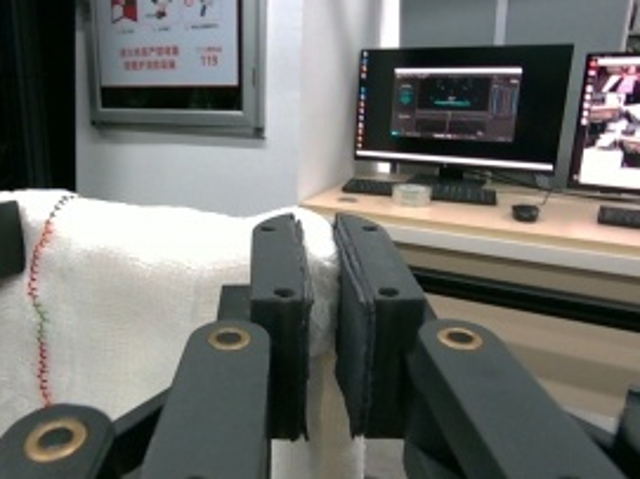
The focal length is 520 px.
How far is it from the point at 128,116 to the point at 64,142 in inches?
8.07

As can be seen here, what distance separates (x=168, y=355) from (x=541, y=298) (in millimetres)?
872

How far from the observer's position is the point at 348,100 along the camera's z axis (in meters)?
1.653

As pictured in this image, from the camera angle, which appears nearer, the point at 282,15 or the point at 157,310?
the point at 157,310

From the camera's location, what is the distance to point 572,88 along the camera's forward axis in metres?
1.478

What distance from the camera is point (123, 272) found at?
14.5 cm

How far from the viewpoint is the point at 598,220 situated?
130.7cm

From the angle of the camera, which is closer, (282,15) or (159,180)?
(282,15)

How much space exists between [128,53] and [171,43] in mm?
166

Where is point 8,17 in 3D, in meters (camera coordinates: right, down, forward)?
(-0.812, -0.580, 1.241)

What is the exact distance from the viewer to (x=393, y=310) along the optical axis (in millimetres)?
70

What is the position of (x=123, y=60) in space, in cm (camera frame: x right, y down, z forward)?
(-59.8, -54.8, 149.5)

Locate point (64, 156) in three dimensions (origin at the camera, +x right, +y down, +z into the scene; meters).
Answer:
(-0.765, -0.248, 1.462)

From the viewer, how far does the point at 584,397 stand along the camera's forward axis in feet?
4.164

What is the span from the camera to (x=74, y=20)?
1.344 meters

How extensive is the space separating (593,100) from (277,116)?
0.834 metres

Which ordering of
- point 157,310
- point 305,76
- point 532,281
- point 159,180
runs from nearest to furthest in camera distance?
1. point 157,310
2. point 532,281
3. point 305,76
4. point 159,180

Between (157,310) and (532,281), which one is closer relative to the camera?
(157,310)

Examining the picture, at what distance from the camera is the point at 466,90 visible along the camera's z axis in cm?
156.9

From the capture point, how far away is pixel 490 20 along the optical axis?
1.696m

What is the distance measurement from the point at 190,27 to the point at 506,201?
100.9 cm

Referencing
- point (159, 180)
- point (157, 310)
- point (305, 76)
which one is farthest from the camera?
point (159, 180)

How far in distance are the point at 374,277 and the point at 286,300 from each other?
15 millimetres
